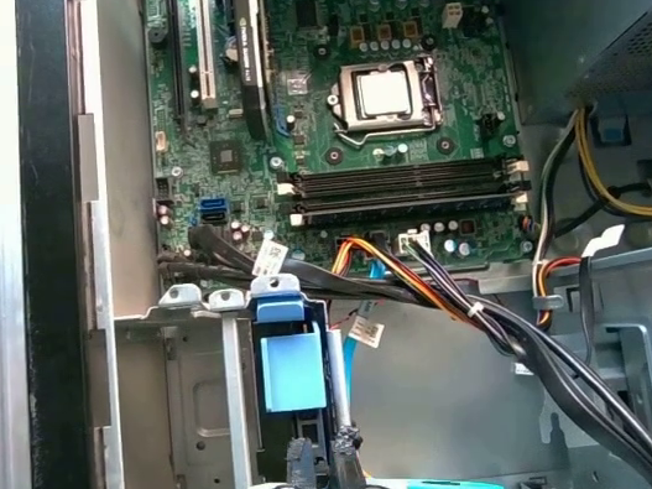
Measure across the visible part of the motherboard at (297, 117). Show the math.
Physical span ≈ 24.5 cm
Opposite edges: (152, 117), (514, 117)
Apparent span = 514 - 152 = 362 px
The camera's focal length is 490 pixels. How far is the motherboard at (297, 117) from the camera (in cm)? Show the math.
Depth = focal length · physical span / apparent span = 490 · 24.5 / 362 = 33.2 cm
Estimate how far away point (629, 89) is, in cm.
29.9
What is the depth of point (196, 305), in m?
0.176
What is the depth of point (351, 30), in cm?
33.3
